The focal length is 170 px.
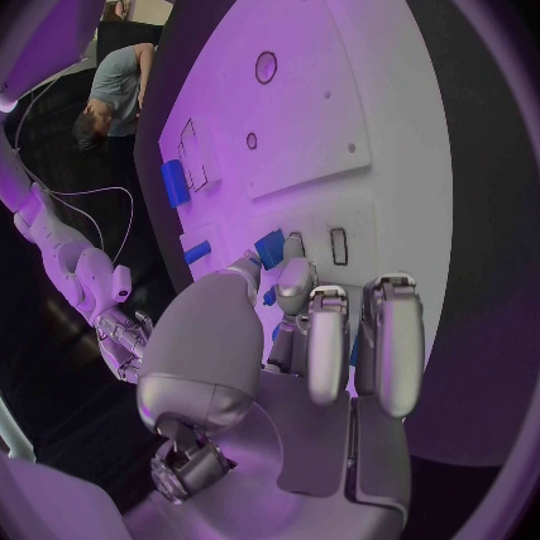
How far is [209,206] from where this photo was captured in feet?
0.745

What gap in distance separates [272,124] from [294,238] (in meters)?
0.077

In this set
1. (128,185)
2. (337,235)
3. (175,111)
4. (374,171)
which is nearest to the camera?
(374,171)

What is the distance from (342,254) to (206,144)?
0.172 m

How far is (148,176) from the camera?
0.379m

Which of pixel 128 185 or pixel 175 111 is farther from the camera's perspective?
pixel 128 185

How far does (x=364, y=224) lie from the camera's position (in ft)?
0.348

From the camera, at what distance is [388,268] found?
0.109 meters

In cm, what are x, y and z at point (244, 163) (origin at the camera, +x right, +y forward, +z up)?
(-2.3, 15.2, 8.2)

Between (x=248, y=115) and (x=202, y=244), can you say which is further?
(x=202, y=244)

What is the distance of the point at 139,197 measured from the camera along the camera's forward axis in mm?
688

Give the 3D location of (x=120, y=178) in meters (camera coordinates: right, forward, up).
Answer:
(-0.740, 0.610, 0.373)

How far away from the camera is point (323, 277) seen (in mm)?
144

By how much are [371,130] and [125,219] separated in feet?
3.171

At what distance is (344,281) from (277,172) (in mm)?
89

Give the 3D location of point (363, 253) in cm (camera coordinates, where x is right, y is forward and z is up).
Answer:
(6.7, 11.4, 1.0)

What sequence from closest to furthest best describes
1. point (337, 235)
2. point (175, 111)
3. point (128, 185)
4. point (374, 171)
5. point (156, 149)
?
1. point (374, 171)
2. point (337, 235)
3. point (175, 111)
4. point (156, 149)
5. point (128, 185)

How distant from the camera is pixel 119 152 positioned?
23.93 inches

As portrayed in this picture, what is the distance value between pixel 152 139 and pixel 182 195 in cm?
19.8

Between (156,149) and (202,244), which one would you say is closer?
(202,244)

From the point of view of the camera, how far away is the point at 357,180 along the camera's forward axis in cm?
10.3

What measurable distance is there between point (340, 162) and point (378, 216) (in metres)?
0.039

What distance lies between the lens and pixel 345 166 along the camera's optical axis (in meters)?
0.099
